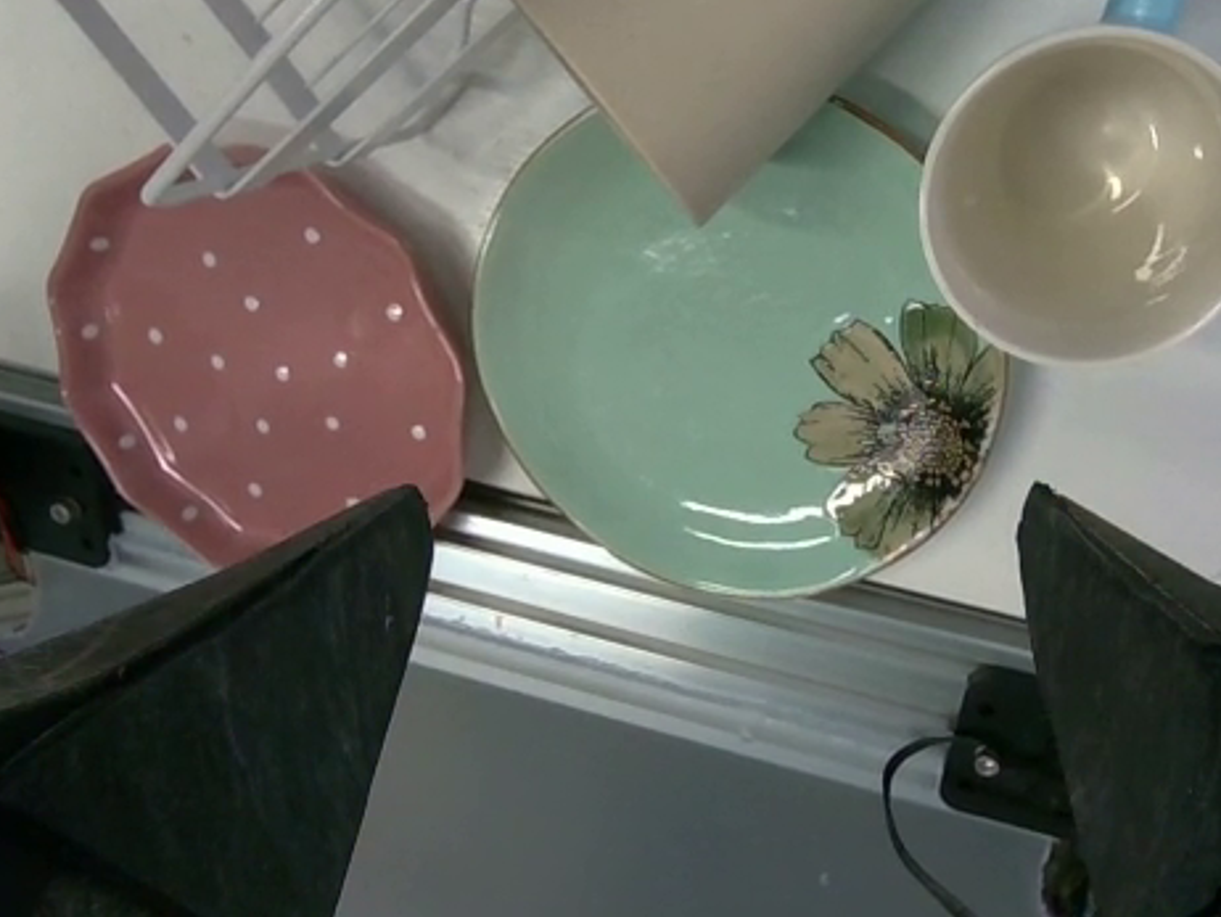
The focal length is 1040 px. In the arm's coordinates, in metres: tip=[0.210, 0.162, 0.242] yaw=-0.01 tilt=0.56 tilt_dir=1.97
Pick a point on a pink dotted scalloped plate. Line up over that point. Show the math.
Pink dotted scalloped plate: pixel (262, 373)
Spot straight below the gripper: (907, 216)
Offset right in the picture ~ -0.271 m
Offset up in the picture ~ -0.079 m
Picture right, in the arm's axes = (cos(yaw), sin(yaw)) = (cos(-0.01), sin(-0.01)) = (1.000, -0.010)
Picture up, in the arm's axes = (-sin(yaw), cos(yaw)) = (0.010, 1.000)
Move = offset right * picture right + offset up * picture up = -0.271 * (1.000, -0.010) + (-0.079) * (0.010, 1.000) = (-0.272, -0.076) m
Goal = tip + move = (0.210, 0.162) + (-0.272, -0.076) = (-0.062, 0.086) m
Distance to move = sqrt((-0.272)**2 + (-0.076)**2) = 0.282 m
Lined up before moving (within 0.02 m)? 0.282 >= 0.02, so no
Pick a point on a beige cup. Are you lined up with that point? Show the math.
Beige cup: pixel (714, 3)
Spot straight below the gripper: (907, 216)
Offset right in the picture ~ -0.042 m
Offset up in the picture ~ 0.069 m
Picture right, in the arm's axes = (cos(yaw), sin(yaw)) = (cos(-0.01), sin(-0.01)) = (1.000, -0.010)
Picture up, in the arm's axes = (-sin(yaw), cos(yaw)) = (0.010, 1.000)
Move = offset right * picture right + offset up * picture up = -0.042 * (1.000, -0.010) + 0.069 * (0.010, 1.000) = (-0.041, 0.069) m
Goal = tip + move = (0.210, 0.162) + (-0.041, 0.069) = (0.169, 0.231) m
Distance to move = sqrt((-0.041)**2 + 0.069**2) = 0.080 m
Lined up (within 0.02 m)? 0.080 >= 0.02, so no
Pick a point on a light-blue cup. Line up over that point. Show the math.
Light-blue cup: pixel (1100, 167)
Spot straight below the gripper: (907, 216)
Offset right in the picture ~ 0.062 m
Offset up in the picture ~ 0.017 m
Picture right, in the arm's axes = (cos(yaw), sin(yaw)) = (cos(-0.01), sin(-0.01)) = (1.000, -0.010)
Picture up, in the arm's axes = (-sin(yaw), cos(yaw)) = (0.010, 1.000)
Move = offset right * picture right + offset up * picture up = 0.062 * (1.000, -0.010) + 0.017 * (0.010, 1.000) = (0.062, 0.016) m
Goal = tip + move = (0.210, 0.162) + (0.062, 0.016) = (0.272, 0.178) m
Distance to move = sqrt(0.062**2 + 0.016**2) = 0.064 m
Lined up before moving (within 0.02 m)? 0.064 >= 0.02, so no
